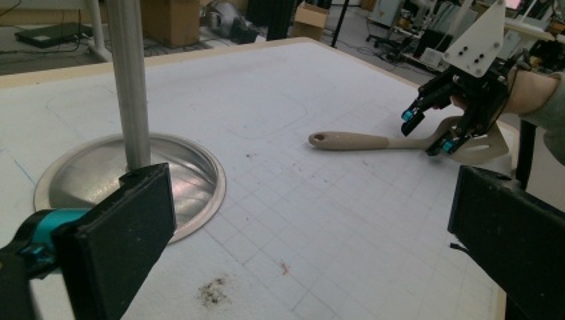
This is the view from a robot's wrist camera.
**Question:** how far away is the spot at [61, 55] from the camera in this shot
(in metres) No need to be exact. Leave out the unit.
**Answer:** 1.60

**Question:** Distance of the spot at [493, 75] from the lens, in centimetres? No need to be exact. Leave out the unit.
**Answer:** 34

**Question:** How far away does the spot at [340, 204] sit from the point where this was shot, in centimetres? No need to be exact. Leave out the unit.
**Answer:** 29

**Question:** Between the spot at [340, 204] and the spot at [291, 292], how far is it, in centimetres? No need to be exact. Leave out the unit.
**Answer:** 11

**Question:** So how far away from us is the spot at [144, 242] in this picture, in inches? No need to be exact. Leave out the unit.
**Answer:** 3

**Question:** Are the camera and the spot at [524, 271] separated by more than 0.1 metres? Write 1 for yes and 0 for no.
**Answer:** 0

